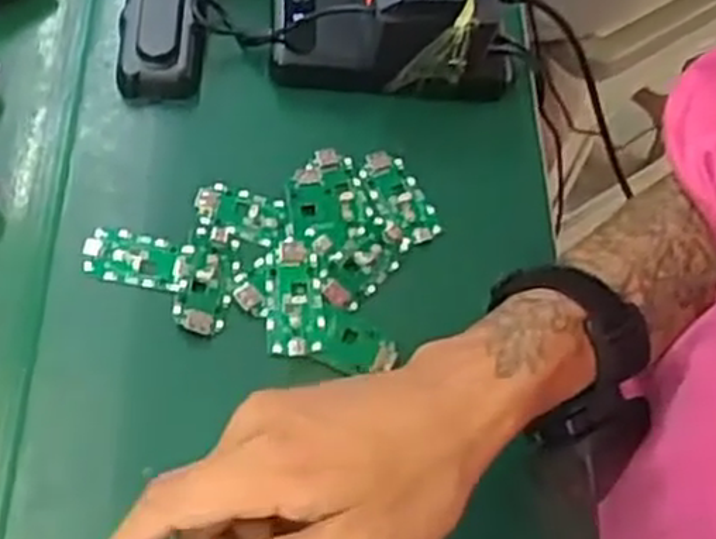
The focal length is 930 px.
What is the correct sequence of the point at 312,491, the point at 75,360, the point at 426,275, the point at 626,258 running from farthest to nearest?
1. the point at 426,275
2. the point at 75,360
3. the point at 626,258
4. the point at 312,491

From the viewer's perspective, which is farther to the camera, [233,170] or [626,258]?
[233,170]

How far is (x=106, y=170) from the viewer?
53.8 centimetres

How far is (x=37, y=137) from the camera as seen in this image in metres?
0.563

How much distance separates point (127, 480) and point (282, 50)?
0.278 metres

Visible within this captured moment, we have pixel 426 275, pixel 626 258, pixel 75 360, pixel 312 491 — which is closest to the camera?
pixel 312 491

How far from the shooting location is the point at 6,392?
1.609 feet

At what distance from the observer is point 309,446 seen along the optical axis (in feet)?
1.079

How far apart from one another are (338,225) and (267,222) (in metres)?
0.042

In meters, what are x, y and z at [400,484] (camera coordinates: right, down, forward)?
(0.014, 0.074, 0.333)

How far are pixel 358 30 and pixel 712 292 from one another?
25.4cm

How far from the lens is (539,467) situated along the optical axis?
1.398 ft

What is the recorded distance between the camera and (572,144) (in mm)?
1114

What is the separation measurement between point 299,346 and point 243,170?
0.119 metres

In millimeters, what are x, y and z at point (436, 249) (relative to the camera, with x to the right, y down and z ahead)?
(46, -12, 561)

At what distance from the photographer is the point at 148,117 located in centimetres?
56.7

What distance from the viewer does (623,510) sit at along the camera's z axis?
0.433 metres

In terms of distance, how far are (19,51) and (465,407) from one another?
15.90 inches

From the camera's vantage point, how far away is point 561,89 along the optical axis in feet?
3.423

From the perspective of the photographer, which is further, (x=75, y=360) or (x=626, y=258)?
(x=75, y=360)

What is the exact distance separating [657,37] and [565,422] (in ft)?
2.380

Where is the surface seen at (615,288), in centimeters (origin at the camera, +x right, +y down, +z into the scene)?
(11.2, 0.8, 42.5)

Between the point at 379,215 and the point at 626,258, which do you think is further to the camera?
the point at 379,215
